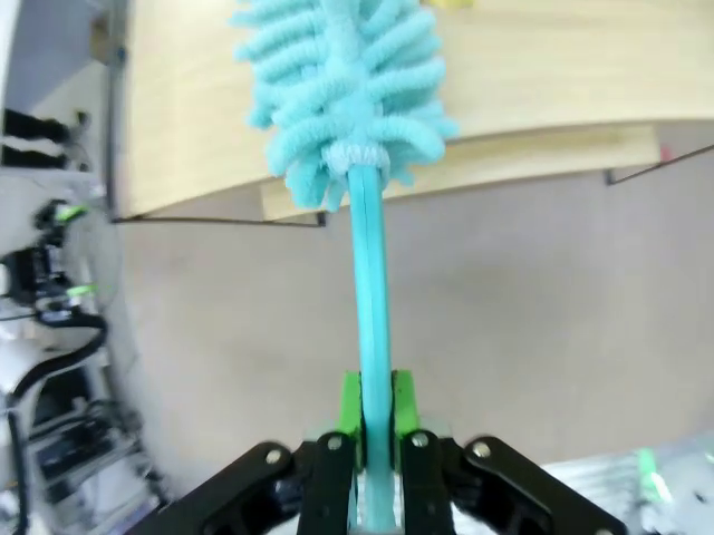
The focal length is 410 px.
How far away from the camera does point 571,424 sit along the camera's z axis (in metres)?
0.458

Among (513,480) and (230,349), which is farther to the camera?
(230,349)

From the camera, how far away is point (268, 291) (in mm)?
608

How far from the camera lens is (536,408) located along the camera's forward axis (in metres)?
0.476

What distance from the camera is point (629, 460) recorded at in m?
0.425

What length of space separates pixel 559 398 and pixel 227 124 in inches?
19.31

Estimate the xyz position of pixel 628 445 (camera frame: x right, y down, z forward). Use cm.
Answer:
(38.7, 22.8, 42.6)

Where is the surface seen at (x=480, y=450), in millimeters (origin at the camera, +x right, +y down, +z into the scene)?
(36, 46, 97)

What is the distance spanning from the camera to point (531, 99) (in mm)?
156

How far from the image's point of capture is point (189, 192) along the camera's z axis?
0.225 m

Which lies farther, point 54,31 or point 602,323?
point 54,31

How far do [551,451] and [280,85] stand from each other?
545mm

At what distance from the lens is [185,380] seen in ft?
2.298

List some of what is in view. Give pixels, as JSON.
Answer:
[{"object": "teal duster", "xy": [341, 89]}]

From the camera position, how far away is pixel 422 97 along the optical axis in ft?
0.459

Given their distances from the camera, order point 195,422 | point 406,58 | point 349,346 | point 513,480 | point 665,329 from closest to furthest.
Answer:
1. point 513,480
2. point 406,58
3. point 665,329
4. point 349,346
5. point 195,422

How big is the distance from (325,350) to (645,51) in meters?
0.528

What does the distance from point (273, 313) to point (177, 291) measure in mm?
203
